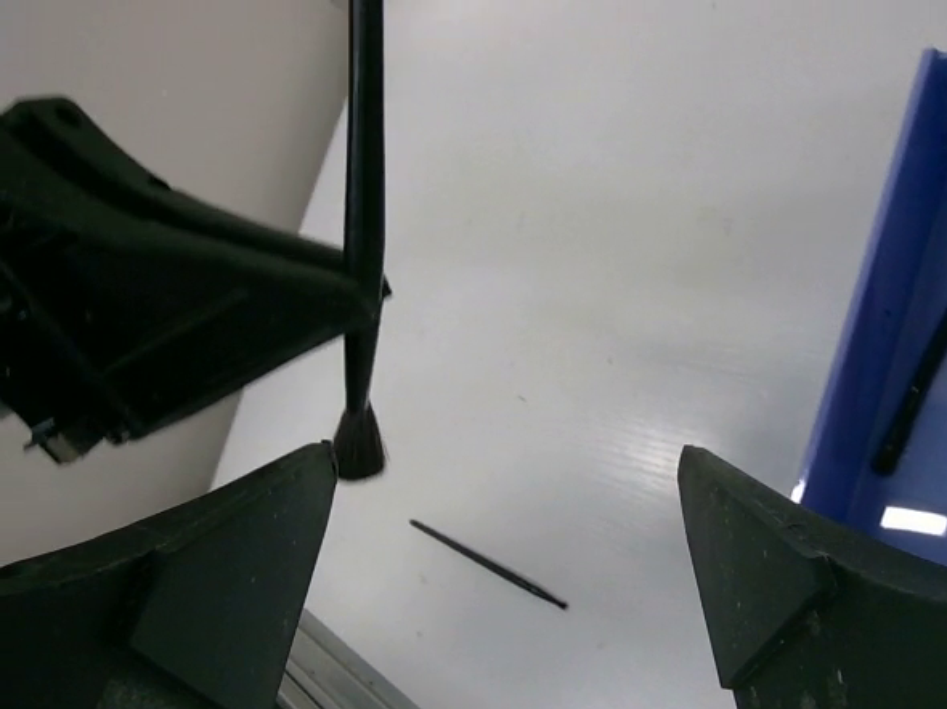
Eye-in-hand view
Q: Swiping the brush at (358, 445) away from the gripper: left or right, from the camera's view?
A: Left.
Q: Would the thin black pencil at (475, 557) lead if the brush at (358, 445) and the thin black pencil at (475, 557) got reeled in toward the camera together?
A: No.
